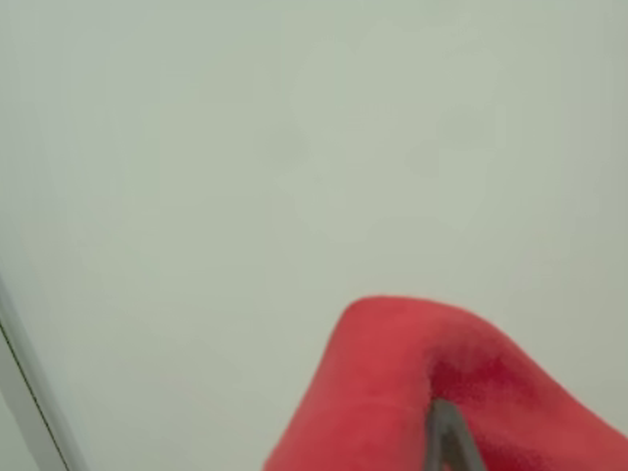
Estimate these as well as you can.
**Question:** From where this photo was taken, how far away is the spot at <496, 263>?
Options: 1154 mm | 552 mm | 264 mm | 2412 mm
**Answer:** 552 mm

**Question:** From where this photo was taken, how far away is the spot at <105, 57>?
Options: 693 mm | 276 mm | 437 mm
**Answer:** 693 mm

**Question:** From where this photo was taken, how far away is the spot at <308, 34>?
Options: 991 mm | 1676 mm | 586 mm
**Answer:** 586 mm

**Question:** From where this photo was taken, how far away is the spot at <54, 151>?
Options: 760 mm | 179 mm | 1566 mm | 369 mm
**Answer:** 760 mm

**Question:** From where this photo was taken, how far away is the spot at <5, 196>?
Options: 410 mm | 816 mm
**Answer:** 816 mm

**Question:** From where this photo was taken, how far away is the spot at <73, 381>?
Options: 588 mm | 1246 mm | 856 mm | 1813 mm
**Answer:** 856 mm

